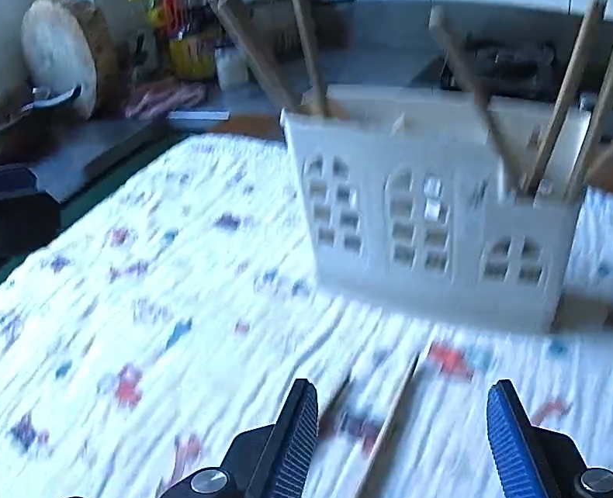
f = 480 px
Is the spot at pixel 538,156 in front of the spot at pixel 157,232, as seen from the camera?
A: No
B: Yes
B
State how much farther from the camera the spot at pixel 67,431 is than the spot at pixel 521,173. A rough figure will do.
2in
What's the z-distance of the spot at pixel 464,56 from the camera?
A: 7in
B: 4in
A
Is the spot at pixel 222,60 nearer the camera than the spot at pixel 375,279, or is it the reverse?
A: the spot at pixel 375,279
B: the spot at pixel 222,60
A
